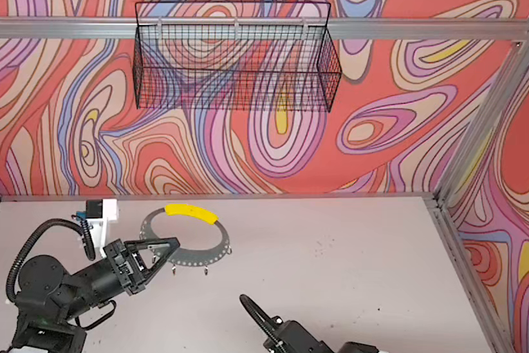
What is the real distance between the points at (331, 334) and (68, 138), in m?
0.763
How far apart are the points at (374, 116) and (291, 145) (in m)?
0.203
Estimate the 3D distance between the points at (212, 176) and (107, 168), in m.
0.272
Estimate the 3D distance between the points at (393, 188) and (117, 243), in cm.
91.7
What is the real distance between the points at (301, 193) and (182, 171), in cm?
33.1
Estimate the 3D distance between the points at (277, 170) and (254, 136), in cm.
11.9
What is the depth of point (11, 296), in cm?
57.3
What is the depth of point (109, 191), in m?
1.269
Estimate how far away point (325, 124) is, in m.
1.134
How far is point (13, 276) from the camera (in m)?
0.560
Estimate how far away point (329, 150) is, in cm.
119.2
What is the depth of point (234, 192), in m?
1.288
